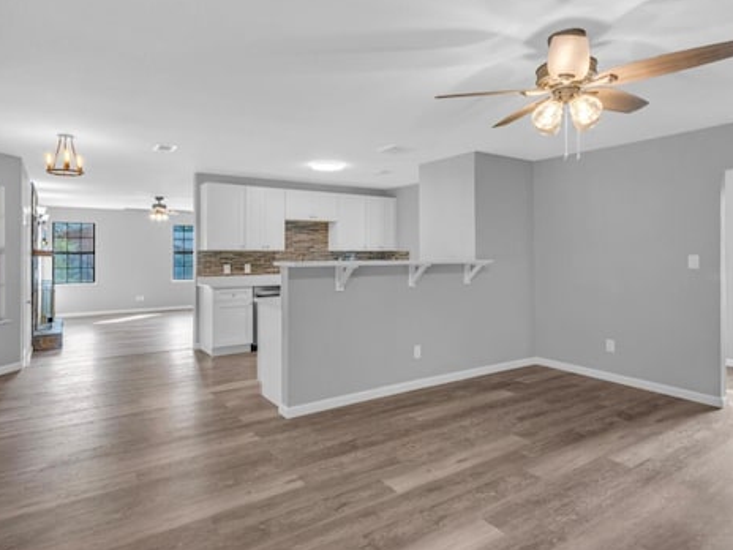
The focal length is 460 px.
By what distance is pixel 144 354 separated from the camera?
6.10m

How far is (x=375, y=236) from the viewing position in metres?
7.42

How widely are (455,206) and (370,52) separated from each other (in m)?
2.92

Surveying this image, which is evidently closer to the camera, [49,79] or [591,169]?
[49,79]

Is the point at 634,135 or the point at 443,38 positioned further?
the point at 634,135

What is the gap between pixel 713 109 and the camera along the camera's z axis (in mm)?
3599

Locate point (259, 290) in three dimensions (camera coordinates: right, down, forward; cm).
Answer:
(-149, 20, 637)

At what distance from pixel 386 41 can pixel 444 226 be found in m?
3.18

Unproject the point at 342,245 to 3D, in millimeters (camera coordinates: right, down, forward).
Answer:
(-393, -461, 7152)

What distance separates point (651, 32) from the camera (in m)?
2.28

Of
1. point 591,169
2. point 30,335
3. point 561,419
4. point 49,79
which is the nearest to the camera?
point 49,79

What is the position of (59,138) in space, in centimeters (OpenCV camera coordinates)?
(-283, -126, 408)

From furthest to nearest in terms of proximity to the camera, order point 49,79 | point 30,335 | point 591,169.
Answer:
1. point 30,335
2. point 591,169
3. point 49,79

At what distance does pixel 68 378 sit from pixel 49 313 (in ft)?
12.0

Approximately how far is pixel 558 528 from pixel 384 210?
569 cm

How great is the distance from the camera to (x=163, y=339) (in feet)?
23.7

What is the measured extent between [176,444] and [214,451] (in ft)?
1.05

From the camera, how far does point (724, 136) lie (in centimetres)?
400

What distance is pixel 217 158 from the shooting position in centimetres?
516

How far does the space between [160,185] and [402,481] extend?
20.1 feet

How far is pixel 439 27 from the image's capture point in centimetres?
219

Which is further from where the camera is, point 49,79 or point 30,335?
point 30,335

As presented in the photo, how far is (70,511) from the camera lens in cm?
239
